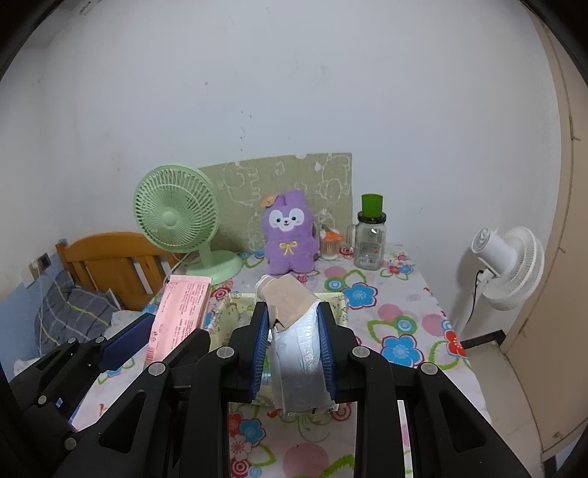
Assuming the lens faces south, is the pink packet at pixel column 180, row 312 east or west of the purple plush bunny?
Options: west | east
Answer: east
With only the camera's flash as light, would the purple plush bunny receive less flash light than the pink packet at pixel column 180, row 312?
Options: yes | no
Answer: yes
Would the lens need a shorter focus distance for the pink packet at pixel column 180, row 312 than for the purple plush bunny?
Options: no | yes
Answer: yes
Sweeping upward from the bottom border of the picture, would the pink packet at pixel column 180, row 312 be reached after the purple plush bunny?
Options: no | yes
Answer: no
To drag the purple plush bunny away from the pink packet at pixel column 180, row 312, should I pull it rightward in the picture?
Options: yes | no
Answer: yes
